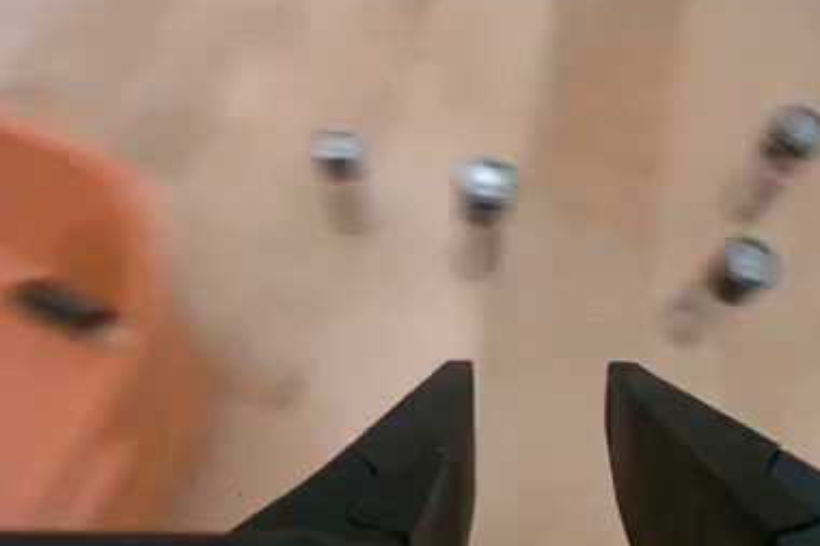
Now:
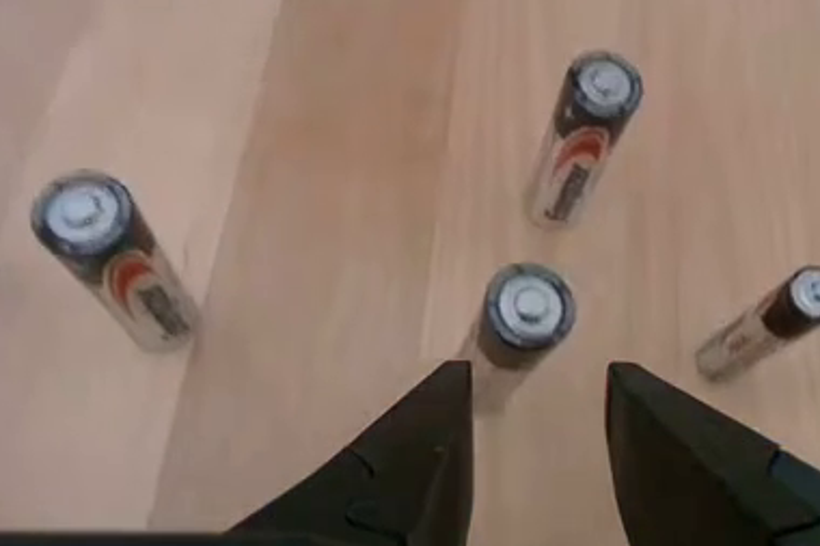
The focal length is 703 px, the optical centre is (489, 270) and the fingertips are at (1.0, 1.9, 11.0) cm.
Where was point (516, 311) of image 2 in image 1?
[739, 263]
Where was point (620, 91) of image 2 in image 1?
[814, 135]
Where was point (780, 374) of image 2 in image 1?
out of view
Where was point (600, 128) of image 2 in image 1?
[795, 159]
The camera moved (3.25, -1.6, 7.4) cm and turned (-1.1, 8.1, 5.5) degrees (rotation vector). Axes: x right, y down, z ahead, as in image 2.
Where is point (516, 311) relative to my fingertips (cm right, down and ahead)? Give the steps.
Same point in image 1: (739, 263)
Lens distortion: small
Without the rotation = (739, 263) rotated by (1.1, -8.1, -5.5) degrees = (630, 232)
Shift in x = 630 - 516 = 114 px
Pixels from centre = 630 - 489 = 141 px
Depth = (focal length · move right - pixels from centre · move ahead) / shift = (703 · 3.25 - 141 · 7.4) / 114 = (2284.75 - 1043.4) / 114 = 1241.35 / 114 = 10.9 cm
Right of the camera = (x - centre x) · depth / focal length = (516 - 489) · 10.9 / 703 = 0.4 cm
Down from the camera = (y - centre y) · depth / focal length = (311 - 270) · 10.9 / 703 = 0.6 cm
Offset = (right, down, depth) - fingertips = (0.4, 0.6, 10.9) - (1.0, 1.9, 11.0) = (-0.6, -1.3, -0.1) cm
Between the fingers? maybe
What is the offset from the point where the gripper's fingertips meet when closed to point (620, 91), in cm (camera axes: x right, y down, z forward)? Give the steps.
Same point in image 1: (814, 135)
Lens distortion: small
Without the rotation = (814, 135) rotated by (1.1, -8.1, -5.5) degrees = (687, 104)
Shift in x = 687 - 620 = 67 px
Pixels from centre = 687 - 489 = 198 px
Depth = (focal length · move right - pixels from centre · move ahead) / shift = (703 · 3.25 - 198 · 7.4) / 67 = (2284.75 - 1465.2) / 67 = 819.55 / 67 = 12.2 cm
Right of the camera = (x - centre x) · depth / focal length = (620 - 489) · 12.2 / 703 = 2.3 cm
Down from the camera = (y - centre y) · depth / focal length = (91 - 270) · 12.2 / 703 = -3.1 cm
Offset = (right, down, depth) - fingertips = (2.3, -3.1, 12.2) - (1.0, 1.9, 11.0) = (1.3, -5.0, 1.2) cm
Between the fingers? no
